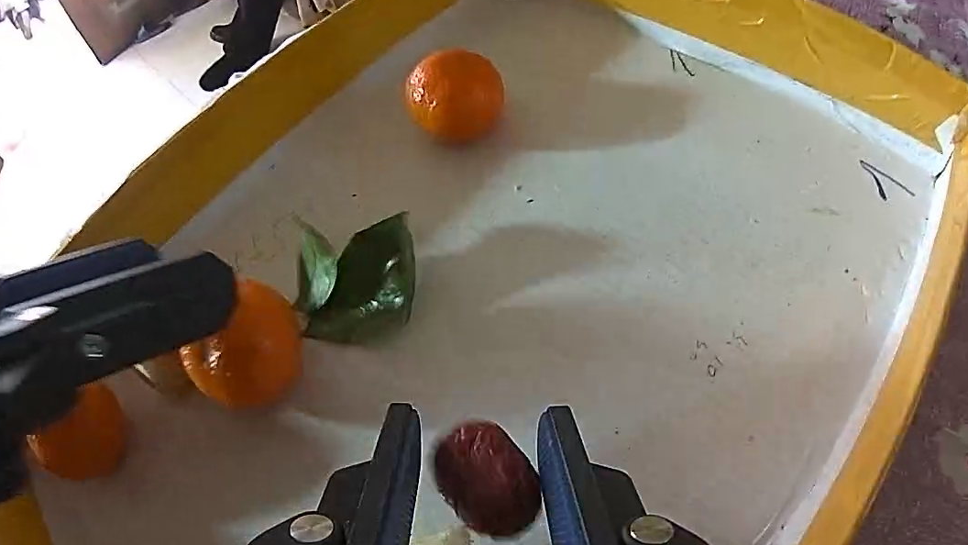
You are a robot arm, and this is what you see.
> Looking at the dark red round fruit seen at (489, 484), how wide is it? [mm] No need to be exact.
18 millimetres
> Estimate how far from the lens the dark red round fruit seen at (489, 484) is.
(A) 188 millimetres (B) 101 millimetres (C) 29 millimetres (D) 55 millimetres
B
